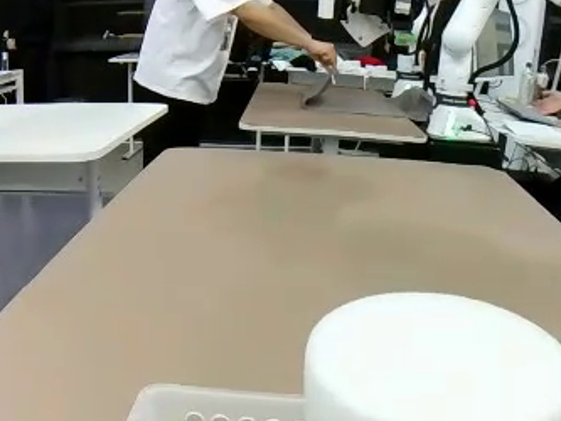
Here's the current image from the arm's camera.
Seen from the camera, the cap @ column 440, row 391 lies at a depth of 93 millimeters.
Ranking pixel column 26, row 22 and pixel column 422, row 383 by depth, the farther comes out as pixel column 26, row 22.
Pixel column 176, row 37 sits 1933 millimeters from the camera.
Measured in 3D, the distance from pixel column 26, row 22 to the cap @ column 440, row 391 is 4967 millimeters.
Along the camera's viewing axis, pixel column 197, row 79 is 1990 millimeters out.
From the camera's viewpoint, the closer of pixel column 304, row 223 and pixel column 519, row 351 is pixel column 519, row 351.
